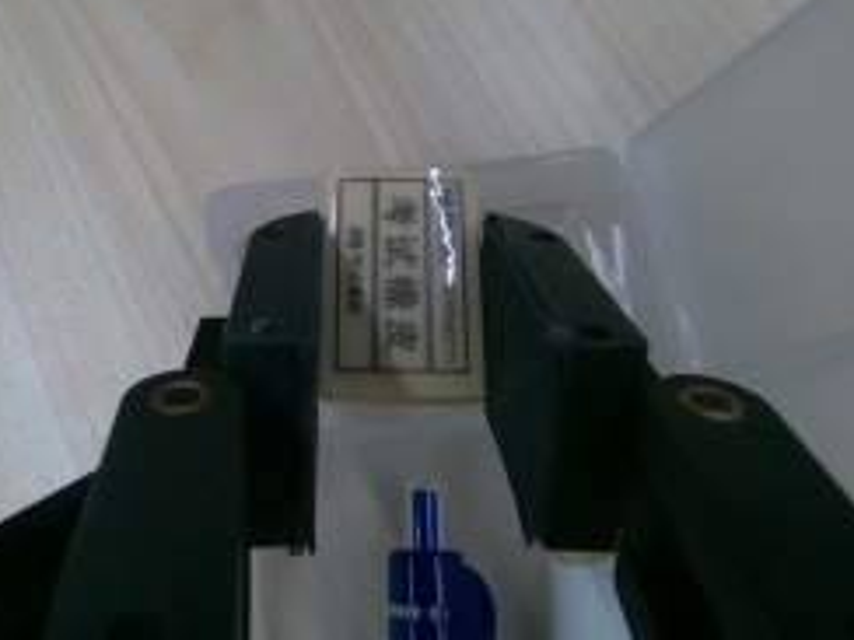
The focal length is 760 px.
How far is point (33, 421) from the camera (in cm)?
13.5
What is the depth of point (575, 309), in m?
0.07
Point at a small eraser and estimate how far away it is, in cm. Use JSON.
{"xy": [400, 295], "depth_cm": 8.9}
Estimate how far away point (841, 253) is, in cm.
11.5
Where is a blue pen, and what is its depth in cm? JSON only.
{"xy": [442, 599], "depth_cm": 11.4}
